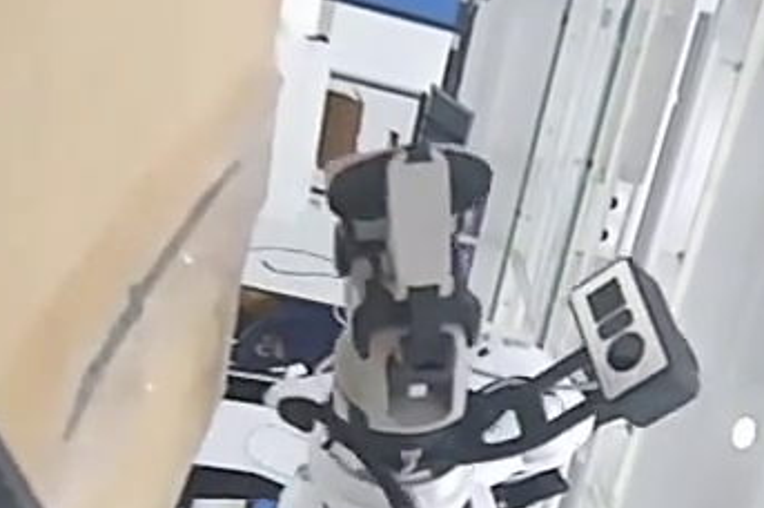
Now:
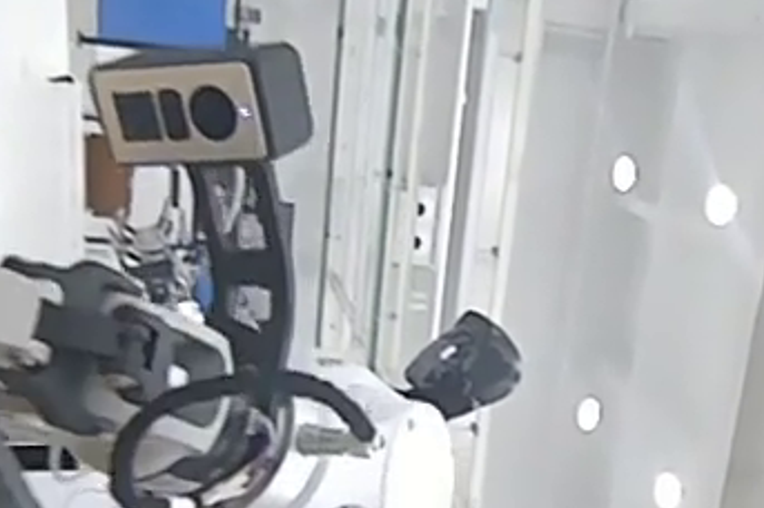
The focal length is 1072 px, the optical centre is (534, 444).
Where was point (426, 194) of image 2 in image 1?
[621, 189]
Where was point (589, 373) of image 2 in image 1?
[751, 392]
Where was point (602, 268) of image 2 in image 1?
out of view
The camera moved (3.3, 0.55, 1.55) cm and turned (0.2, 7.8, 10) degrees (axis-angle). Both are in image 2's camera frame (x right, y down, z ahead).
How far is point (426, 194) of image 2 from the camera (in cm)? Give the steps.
In image 1: (621, 189)
Lens distortion: small
Corrected for the turn = (621, 189) rotated by (-0.2, -7.8, -10) degrees = (430, 194)
Parallax in x = 430 - 426 = 4 px, too small to triangulate
Depth ~ 678.3 cm
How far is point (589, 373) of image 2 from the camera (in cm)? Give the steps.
In image 1: (751, 392)
Lens distortion: small
Corrected for the turn = (751, 392) rotated by (-0.2, -7.8, -10) degrees = (591, 373)
Parallax in x = 591 - 589 = 2 px, too small to triangulate
Depth ~ 716.3 cm
